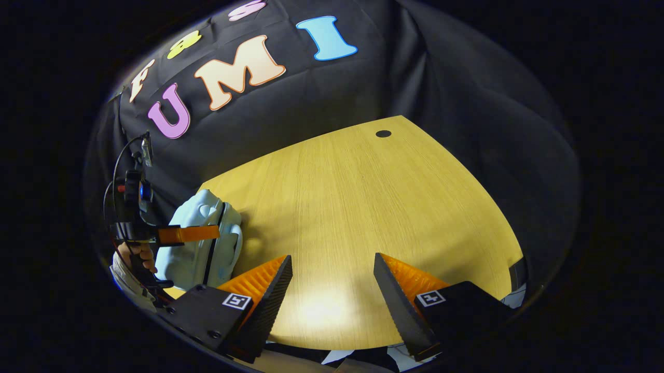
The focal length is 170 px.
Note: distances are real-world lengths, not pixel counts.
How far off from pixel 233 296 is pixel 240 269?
1.127ft

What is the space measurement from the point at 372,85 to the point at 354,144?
307 mm

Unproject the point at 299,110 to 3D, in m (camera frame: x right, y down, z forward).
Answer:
(-0.125, -0.358, 0.570)

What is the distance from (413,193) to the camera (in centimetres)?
33.2

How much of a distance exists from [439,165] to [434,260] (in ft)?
0.88

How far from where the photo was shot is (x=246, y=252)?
35.7 centimetres

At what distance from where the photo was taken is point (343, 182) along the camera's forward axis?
0.42m

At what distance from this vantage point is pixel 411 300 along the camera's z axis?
0.231 ft

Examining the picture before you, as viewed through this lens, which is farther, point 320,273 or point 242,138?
point 242,138

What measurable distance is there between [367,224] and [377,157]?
22.9cm

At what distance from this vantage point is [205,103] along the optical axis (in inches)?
18.18

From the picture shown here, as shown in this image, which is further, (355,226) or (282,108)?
(282,108)

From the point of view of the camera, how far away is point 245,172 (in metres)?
0.65

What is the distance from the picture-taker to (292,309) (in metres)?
0.23

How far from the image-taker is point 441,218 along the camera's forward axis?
0.27 meters

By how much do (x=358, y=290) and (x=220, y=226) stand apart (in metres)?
0.34

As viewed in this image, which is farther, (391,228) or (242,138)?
(242,138)

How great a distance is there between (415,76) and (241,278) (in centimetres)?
88.6

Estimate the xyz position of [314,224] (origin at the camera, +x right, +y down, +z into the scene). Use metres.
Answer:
(-0.038, 0.083, 0.361)

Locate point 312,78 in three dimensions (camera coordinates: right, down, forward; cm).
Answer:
(-6.9, -47.5, 48.3)

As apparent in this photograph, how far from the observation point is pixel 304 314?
0.722ft

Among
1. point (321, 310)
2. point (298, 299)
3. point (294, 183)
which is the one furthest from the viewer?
point (294, 183)

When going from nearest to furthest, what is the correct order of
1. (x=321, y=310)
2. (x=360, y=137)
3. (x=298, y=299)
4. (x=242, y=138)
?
1. (x=321, y=310)
2. (x=298, y=299)
3. (x=360, y=137)
4. (x=242, y=138)
